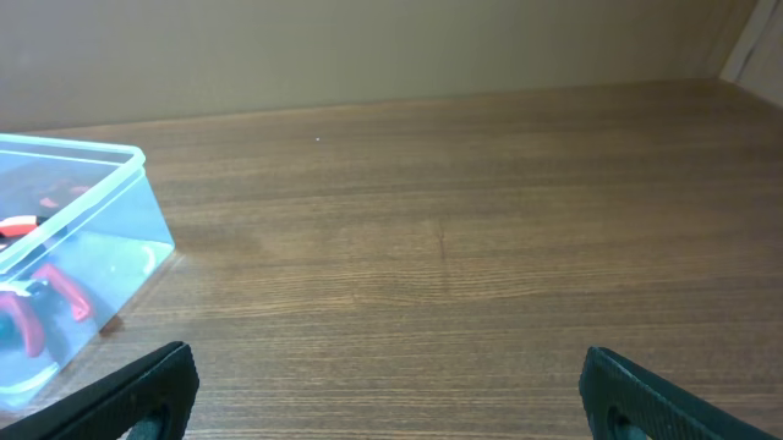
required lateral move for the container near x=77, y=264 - Left
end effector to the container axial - 16.2 centimetres
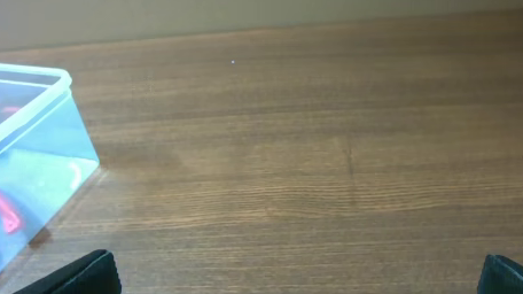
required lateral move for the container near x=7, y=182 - Left
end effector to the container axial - 16.0 centimetres
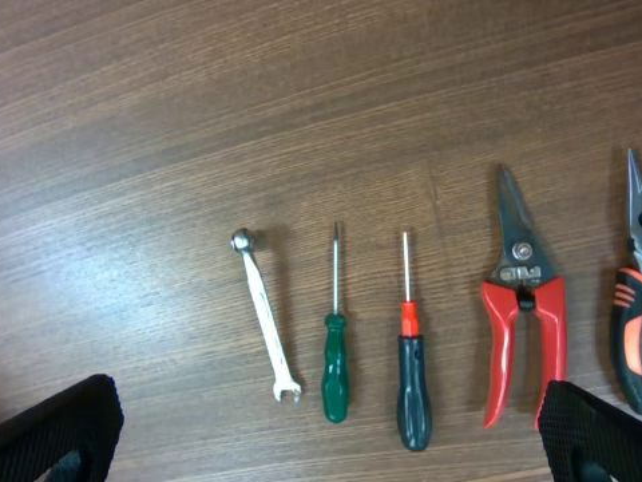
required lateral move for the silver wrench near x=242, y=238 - Left
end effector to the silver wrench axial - 19.1 centimetres
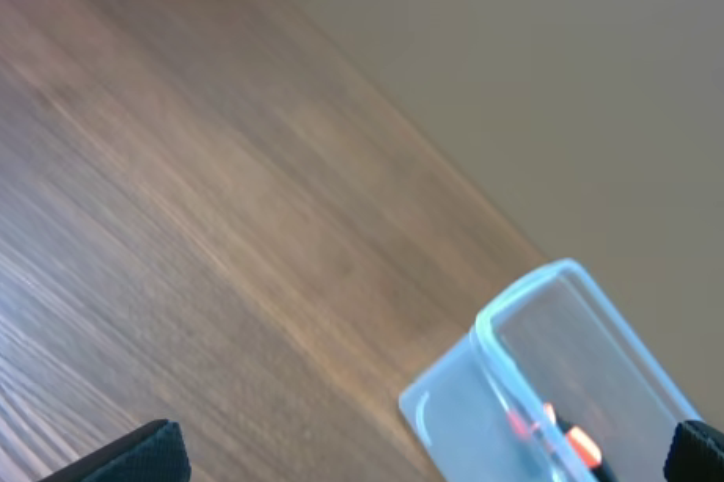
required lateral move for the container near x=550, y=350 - Right
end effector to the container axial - 31.4 centimetres
